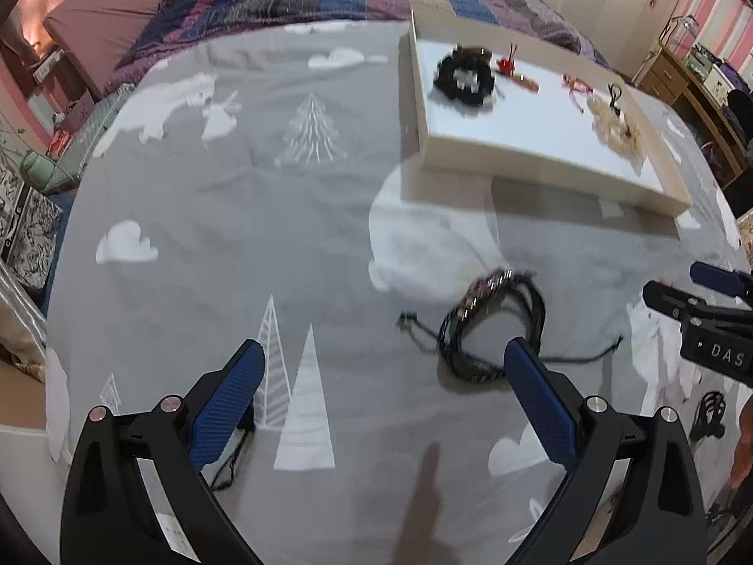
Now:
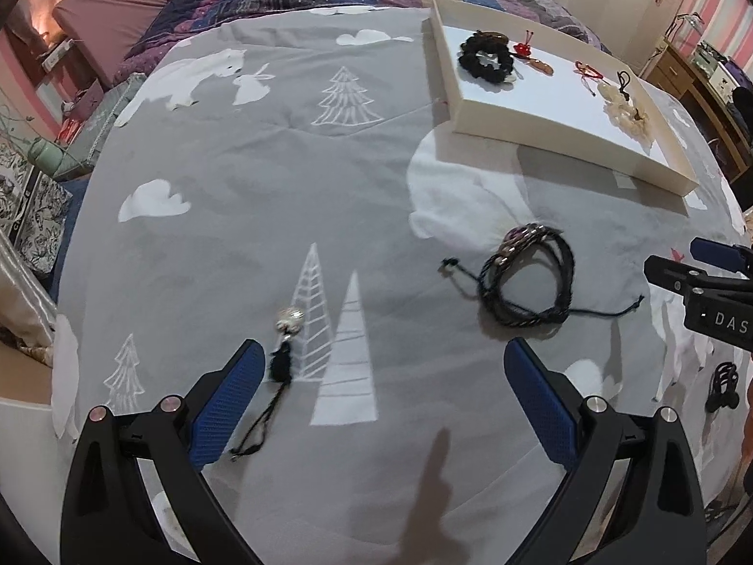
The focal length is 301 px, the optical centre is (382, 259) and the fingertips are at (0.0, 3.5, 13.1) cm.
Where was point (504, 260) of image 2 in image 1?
[465, 313]
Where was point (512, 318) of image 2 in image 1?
[472, 372]
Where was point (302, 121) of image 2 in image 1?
[266, 160]
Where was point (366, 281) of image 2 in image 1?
[323, 335]
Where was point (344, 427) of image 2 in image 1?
[305, 472]
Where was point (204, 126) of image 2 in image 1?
[173, 163]
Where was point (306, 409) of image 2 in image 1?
[269, 454]
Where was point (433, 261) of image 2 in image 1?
[392, 314]
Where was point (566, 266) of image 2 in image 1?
[535, 314]
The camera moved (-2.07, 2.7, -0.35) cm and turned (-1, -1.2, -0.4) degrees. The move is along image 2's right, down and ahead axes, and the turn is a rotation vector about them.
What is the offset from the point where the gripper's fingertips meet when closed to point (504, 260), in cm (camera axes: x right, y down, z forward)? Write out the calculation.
Same point in image 1: (465, 313)
Lens distortion: small
Without the rotation = (465, 313) rotated by (1, 1.2, 0.4) degrees = (471, 309)
Shift in y = 309 − 260 = 49 px
Pixels from centre = 309 − 259 = 50 px
Depth = (focal length × move down − pixels from centre × move ahead) / shift = (301 × 2.7 − 50 × (-0.35)) / 49 = (812.7 − (-17.5)) / 49 = 830.2 / 49 = 16.9 cm
Right of the camera ≈ 7.3 cm
Down from the camera ≈ 0.0 cm
From the fingertips = (right, down, depth) − fingertips = (7.3, 0.0, 16.9) − (0.0, 3.5, 13.1) = (7.3, -3.5, 3.8) cm
Would closing now pinch that exact spot? no
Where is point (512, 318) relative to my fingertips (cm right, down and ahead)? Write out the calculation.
Same point in image 1: (472, 372)
Lens distortion: too large to triangulate
Estimated depth ≈ 15.7 cm
Right of the camera ≈ 7.4 cm
Down from the camera ≈ 3.3 cm
From the fingertips = (right, down, depth) − fingertips = (7.4, 3.3, 15.7) − (0.0, 3.5, 13.1) = (7.4, -0.2, 2.6) cm
Would closing now pinch that exact spot? no
